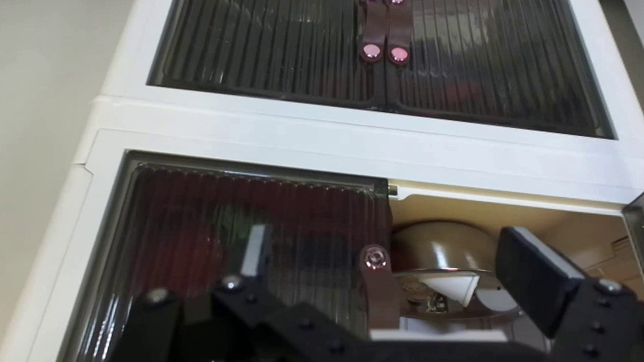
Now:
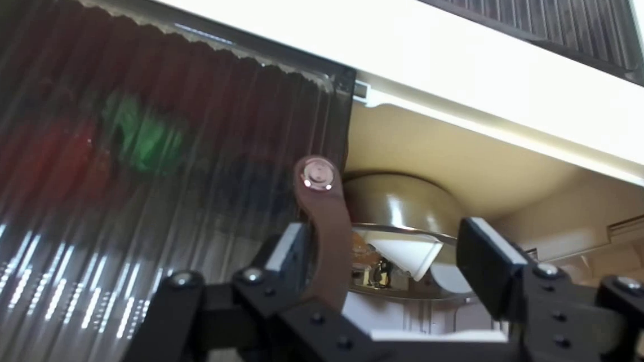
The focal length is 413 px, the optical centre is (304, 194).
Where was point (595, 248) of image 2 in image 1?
[606, 261]
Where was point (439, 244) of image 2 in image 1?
[476, 276]
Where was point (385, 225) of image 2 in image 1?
[433, 268]
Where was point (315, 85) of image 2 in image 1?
[363, 194]
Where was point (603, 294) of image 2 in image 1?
on the gripper
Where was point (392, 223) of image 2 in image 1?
[438, 265]
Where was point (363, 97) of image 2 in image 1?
[395, 194]
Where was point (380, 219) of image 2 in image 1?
[427, 264]
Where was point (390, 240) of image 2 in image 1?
[438, 278]
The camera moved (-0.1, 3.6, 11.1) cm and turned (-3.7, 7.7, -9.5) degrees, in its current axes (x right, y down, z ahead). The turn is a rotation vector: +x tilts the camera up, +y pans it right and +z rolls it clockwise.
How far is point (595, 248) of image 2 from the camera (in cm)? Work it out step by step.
Same point in image 1: (606, 261)
Lens distortion: small
Without the rotation = (606, 261) rotated by (3.7, -7.7, 9.5) degrees = (514, 270)
Parallax in x = 514 - 595 = -81 px
Pixels from centre = 514 - 304 = 210 px
Depth = (focal length · move right - pixels from centre · move ahead) / parallax = (413 · (-0.1) - 210 · 11.1) / (-81) = (-41.3 - 2331) / (-81) = -2372.3 / (-81) = 29.3 cm
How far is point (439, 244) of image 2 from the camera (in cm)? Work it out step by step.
Same point in image 1: (476, 276)
Lens distortion: small
Without the rotation = (476, 276) rotated by (3.7, -7.7, 9.5) degrees = (400, 267)
Parallax in x = 400 - 439 = -39 px
Pixels from centre = 400 - 304 = 96 px
Depth = (focal length · move right - pixels from centre · move ahead) / parallax = (413 · (-0.1) - 96 · 11.1) / (-39) = (-41.3 - 1065.6) / (-39) = -1106.9 / (-39) = 28.4 cm
